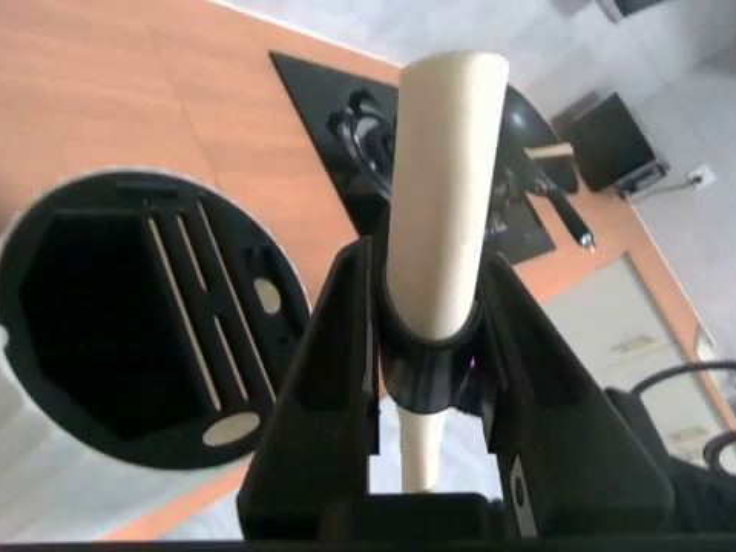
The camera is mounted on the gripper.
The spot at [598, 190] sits 166.6 centimeters from the camera.
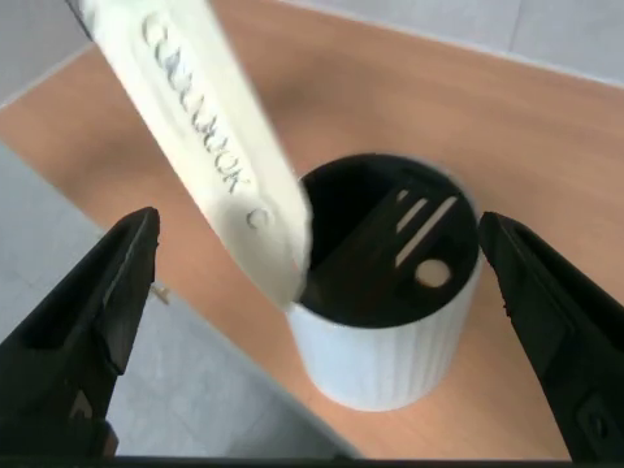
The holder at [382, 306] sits 26.2 centimeters from the camera.
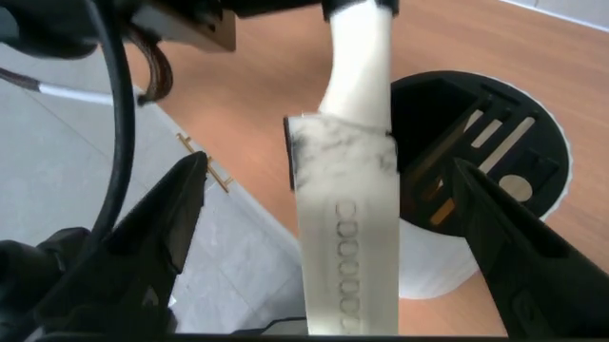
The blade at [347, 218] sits 12.4 centimeters from the camera.
